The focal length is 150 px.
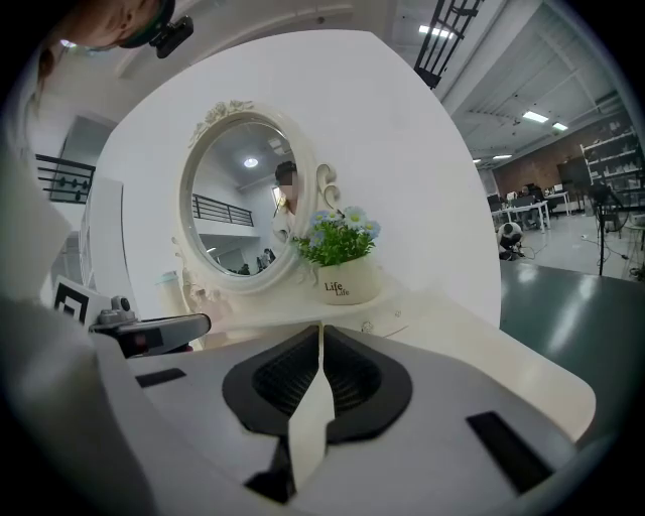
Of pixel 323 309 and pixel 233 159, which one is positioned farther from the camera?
pixel 233 159

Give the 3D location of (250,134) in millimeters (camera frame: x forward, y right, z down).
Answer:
(411, -246, -407)

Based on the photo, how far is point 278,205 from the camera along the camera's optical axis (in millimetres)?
416

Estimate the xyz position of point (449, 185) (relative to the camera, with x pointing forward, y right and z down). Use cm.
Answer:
(36.0, 38.3, -20.7)

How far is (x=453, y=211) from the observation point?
364 mm

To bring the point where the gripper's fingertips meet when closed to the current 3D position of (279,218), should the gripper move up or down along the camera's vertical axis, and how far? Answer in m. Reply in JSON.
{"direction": "up", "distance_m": 0.156}

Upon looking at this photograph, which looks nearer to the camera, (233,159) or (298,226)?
(298,226)

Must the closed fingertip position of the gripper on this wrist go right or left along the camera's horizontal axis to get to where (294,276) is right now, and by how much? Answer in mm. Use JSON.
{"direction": "left", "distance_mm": 69}

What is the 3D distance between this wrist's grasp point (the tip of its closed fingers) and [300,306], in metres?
0.26

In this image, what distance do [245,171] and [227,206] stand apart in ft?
0.42

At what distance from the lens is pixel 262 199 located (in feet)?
1.39

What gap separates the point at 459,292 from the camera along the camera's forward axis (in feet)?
1.22

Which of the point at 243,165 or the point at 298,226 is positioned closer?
the point at 298,226

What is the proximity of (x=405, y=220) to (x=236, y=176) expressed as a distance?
1.762 ft

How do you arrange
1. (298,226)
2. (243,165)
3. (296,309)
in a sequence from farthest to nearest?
(243,165) > (298,226) > (296,309)

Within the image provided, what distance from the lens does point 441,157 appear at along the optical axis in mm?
357

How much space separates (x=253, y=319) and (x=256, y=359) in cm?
33.4

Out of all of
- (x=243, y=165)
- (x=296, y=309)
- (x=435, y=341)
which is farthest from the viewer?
(x=243, y=165)

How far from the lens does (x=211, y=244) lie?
1.478 ft

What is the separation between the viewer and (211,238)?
451mm

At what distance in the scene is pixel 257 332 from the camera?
0.42 m

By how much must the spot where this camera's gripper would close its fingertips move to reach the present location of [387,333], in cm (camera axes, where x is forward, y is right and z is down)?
(16.1, 13.3, 10.2)

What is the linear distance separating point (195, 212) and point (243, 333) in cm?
46.2

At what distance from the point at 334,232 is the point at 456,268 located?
15.84 inches

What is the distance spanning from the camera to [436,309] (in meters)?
0.30

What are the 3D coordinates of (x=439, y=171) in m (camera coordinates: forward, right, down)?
(0.360, 0.352, -0.249)

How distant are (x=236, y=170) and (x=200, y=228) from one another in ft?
0.78
